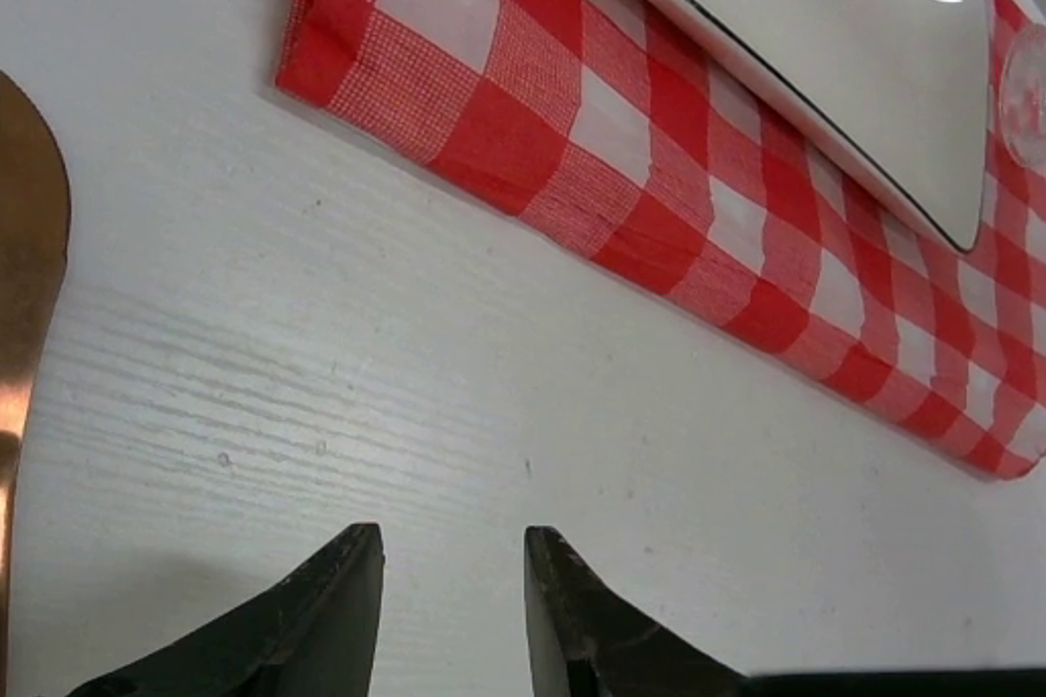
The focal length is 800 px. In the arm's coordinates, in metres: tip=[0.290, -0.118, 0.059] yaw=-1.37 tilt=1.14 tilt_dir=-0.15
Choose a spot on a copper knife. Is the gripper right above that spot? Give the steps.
Copper knife: pixel (11, 343)
Going straight down, the gripper lands at: (330, 548)
Error right in the image ≈ -0.072 m
Error up in the image ≈ 0.039 m
Image right, in the arm's axes = (cos(yaw), sin(yaw)) = (cos(-1.37), sin(-1.37)) = (0.199, -0.980)
Image up, in the arm's axes = (-sin(yaw), cos(yaw)) = (0.980, 0.199)
Move = error right × image right + error up × image up = -0.072 × (0.199, -0.980) + 0.039 × (0.980, 0.199) = (0.024, 0.078) m
Goal = tip + move = (0.290, -0.118) + (0.024, 0.078) = (0.314, -0.040) m
Length of the move = √(0.024² + 0.078²) = 0.082 m
Lined up (within 0.02 m)? 0.082 ≥ 0.02, so no
